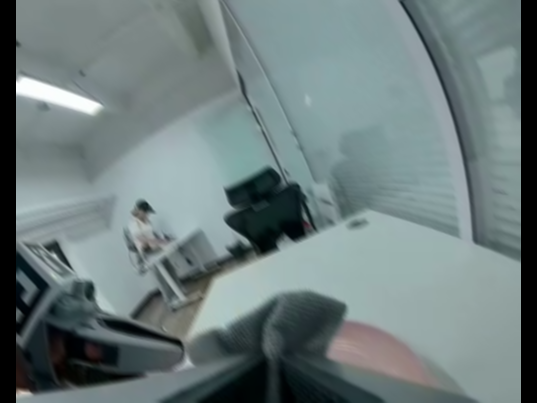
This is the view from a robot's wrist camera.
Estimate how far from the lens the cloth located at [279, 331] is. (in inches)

3.2 inches.

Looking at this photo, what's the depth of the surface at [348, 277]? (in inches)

14.4 inches.

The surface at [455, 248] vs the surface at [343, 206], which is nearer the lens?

The surface at [455, 248].

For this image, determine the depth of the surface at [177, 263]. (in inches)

128.5 inches.

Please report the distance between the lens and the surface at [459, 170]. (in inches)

10.5 inches.

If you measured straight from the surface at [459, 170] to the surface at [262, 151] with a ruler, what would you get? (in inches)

122.3 inches.

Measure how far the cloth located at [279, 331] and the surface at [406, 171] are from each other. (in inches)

19.0 inches.

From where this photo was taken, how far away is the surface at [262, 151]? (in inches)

128.8 inches.

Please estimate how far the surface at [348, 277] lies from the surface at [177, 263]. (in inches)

136.1 inches.

